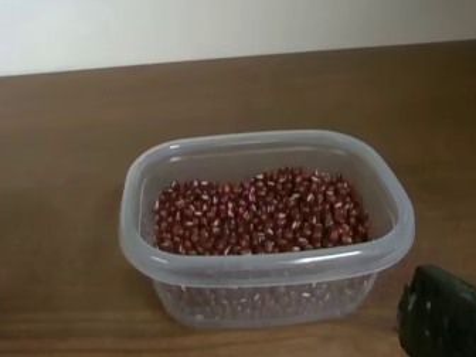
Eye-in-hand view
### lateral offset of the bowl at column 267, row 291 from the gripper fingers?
41 mm to the right.

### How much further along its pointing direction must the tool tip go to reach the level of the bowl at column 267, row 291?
Approximately 111 mm.

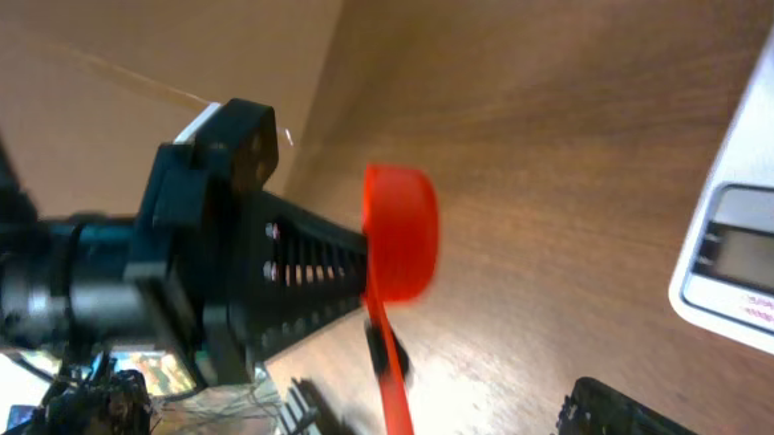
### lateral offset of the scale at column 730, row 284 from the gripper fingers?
154 mm to the right.

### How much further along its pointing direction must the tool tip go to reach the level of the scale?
Approximately 84 mm.

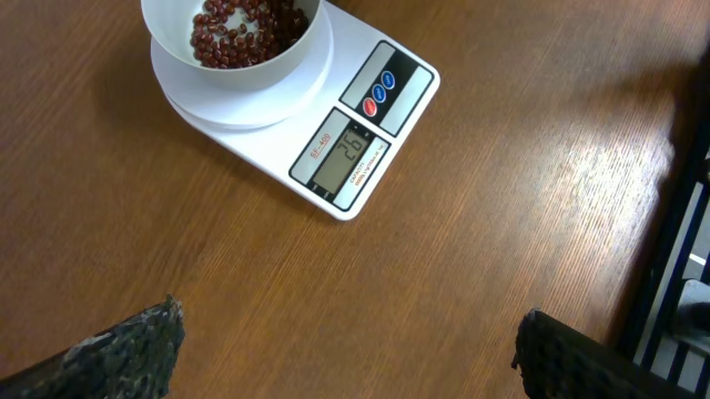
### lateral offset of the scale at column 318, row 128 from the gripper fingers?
29 mm to the left.

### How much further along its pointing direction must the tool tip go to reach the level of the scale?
Approximately 212 mm.

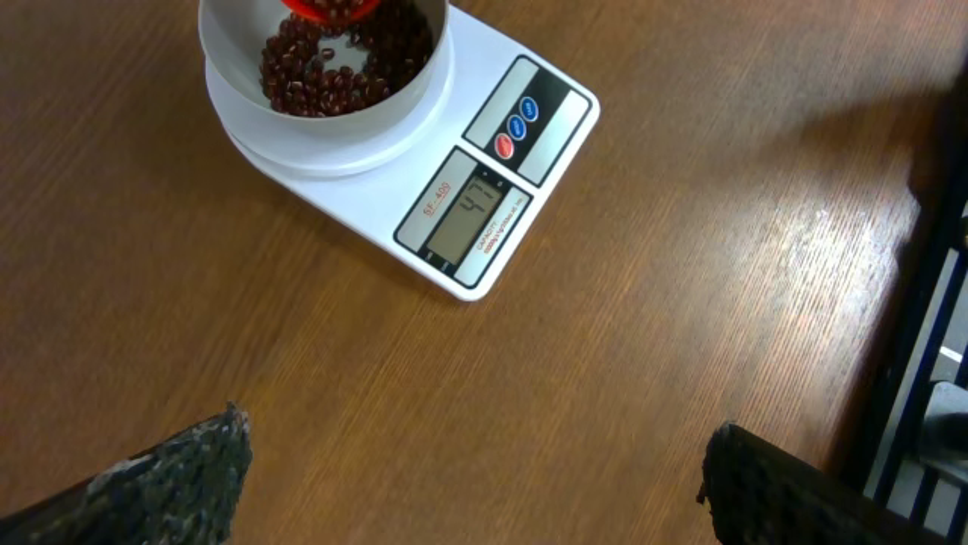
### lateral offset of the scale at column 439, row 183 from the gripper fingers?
26 mm to the left.

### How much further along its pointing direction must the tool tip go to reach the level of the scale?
Approximately 209 mm.

